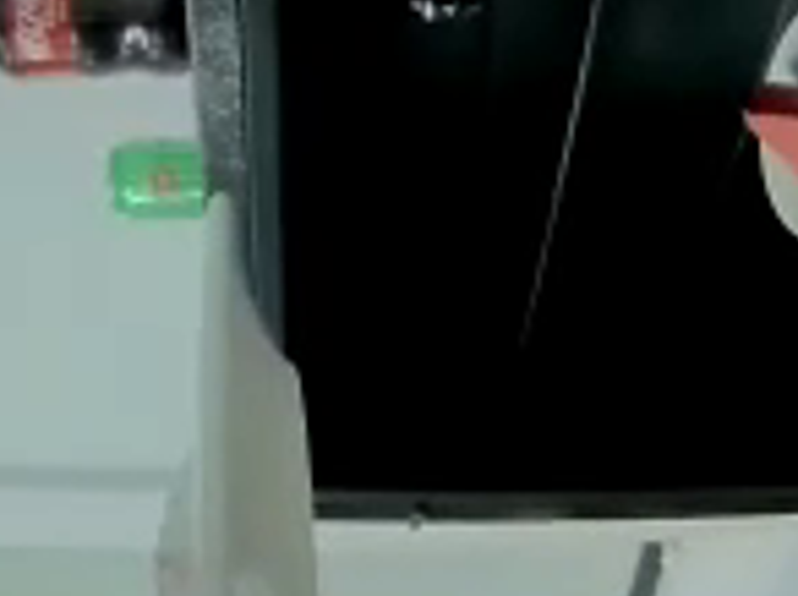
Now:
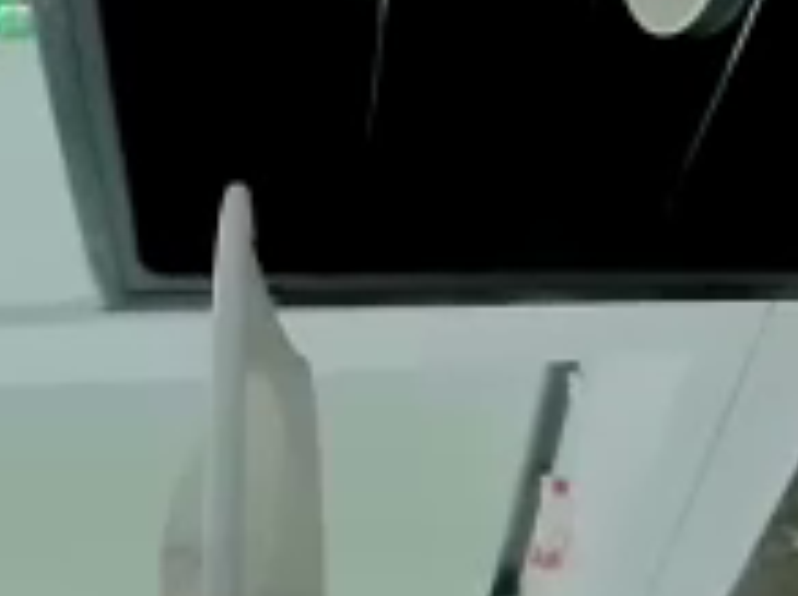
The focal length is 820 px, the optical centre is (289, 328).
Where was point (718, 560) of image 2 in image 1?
out of view
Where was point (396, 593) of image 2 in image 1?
out of view
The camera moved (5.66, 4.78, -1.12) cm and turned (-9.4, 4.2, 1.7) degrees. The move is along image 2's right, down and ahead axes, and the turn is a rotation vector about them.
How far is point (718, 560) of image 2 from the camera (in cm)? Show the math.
In image 1: out of view, so can't triangulate
Depth by eye ~ 133.4 cm
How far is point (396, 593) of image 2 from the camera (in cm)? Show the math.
In image 1: out of view, so can't triangulate
Depth by eye ~ 156.4 cm
